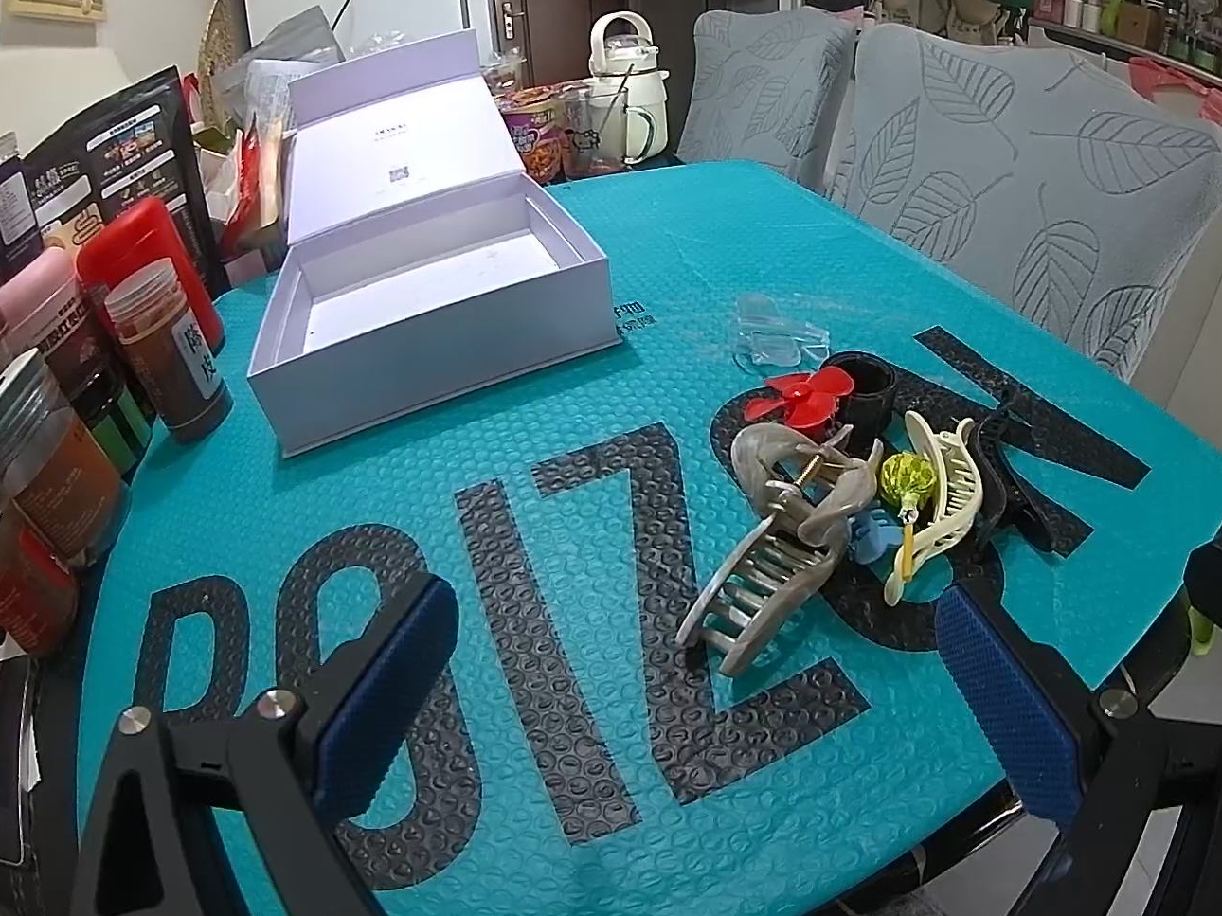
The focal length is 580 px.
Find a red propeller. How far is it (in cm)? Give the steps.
Position in the image: (806, 399)
Edges: (746, 418), (848, 394)
Span in pixels = sqrt((848 - 746)^2 + (418 - 394)^2) = 105 px
Physical span: about 4.9 cm
Depth = focal length * physical span / span in pixels = 580 * 4.9 / 105 = 27.1 cm
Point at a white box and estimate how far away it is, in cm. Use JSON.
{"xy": [438, 275], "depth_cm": 44.3}
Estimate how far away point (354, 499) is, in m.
0.26
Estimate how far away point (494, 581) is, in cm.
22.4
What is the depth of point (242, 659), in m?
0.18
